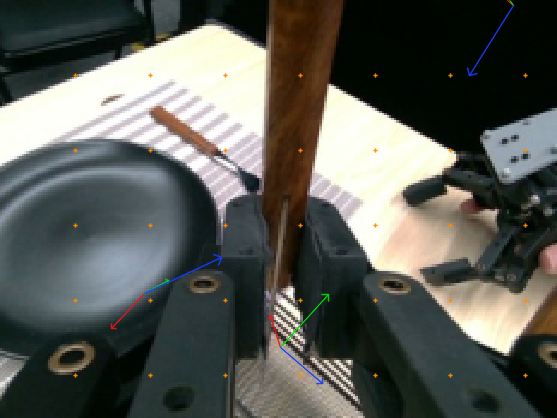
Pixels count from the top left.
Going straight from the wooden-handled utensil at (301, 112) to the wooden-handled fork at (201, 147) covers 0.34 metres.
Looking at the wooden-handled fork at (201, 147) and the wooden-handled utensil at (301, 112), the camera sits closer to the wooden-handled utensil.
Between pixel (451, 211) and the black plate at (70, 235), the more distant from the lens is pixel (451, 211).
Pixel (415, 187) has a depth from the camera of 0.39 metres.
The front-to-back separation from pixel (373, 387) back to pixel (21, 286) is 0.20 metres.
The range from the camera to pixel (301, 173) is 0.08 metres.
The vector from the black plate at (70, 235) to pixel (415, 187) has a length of 0.33 metres.
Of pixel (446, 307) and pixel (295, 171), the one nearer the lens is pixel (295, 171).
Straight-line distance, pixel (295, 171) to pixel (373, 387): 0.05 metres.
